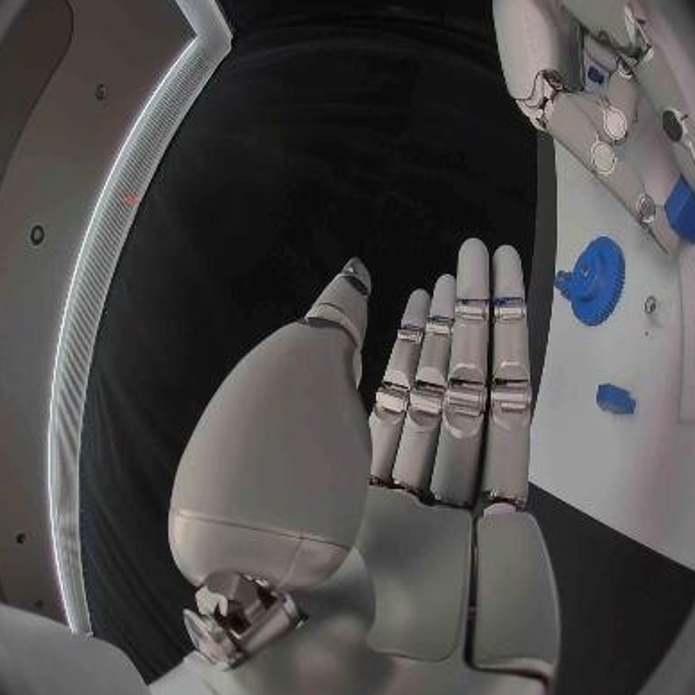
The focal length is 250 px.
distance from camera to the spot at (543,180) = 26cm
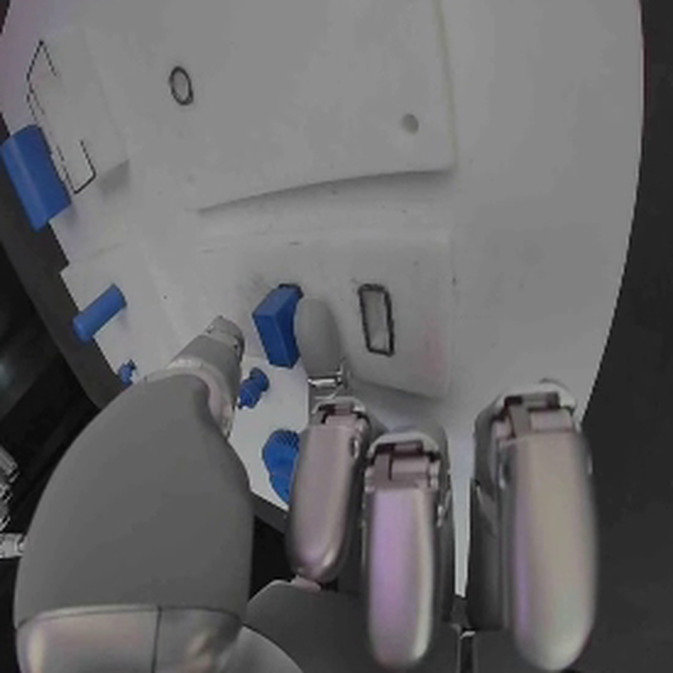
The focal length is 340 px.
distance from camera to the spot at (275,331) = 12cm
